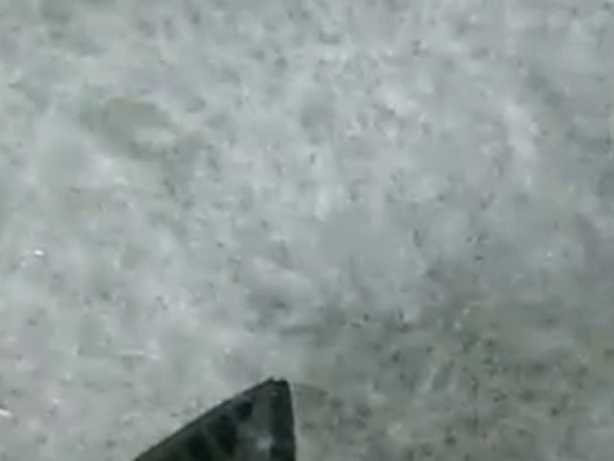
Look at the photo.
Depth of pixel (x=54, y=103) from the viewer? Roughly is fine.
5 in.

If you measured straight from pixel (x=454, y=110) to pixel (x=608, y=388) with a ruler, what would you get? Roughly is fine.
2 in.

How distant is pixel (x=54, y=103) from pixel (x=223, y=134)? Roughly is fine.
1 in.

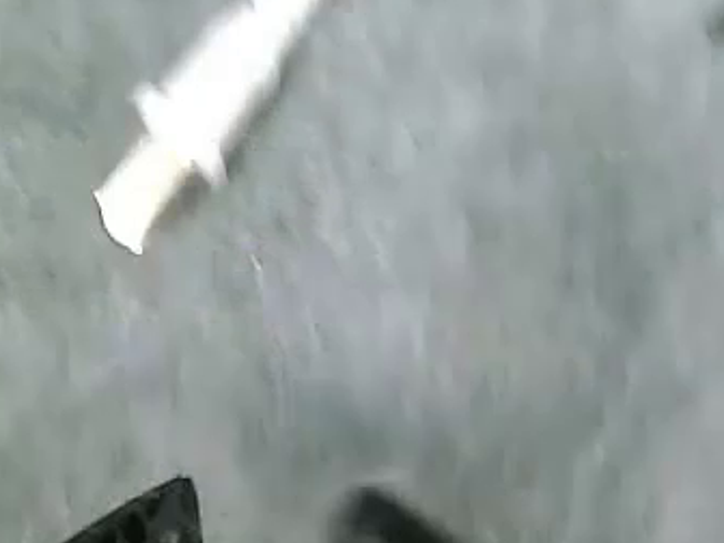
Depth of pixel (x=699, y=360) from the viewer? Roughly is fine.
8 in.

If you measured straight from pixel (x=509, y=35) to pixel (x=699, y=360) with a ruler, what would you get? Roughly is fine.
3 in.

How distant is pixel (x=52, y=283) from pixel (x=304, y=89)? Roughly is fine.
2 in.

